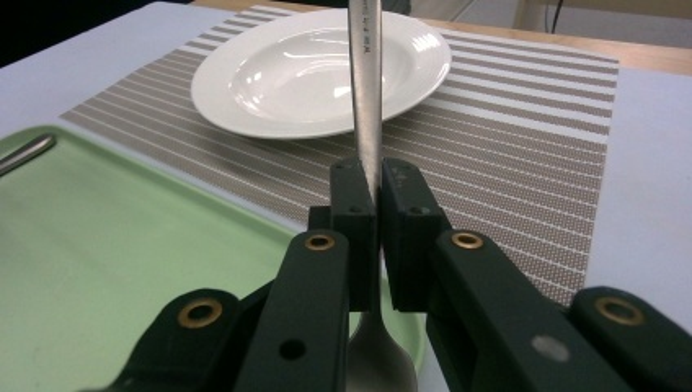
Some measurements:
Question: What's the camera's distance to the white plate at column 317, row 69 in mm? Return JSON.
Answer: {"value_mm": 341}

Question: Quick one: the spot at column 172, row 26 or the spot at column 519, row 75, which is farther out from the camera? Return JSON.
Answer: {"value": "spot at column 172, row 26"}

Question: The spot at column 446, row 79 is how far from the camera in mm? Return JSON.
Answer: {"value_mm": 323}

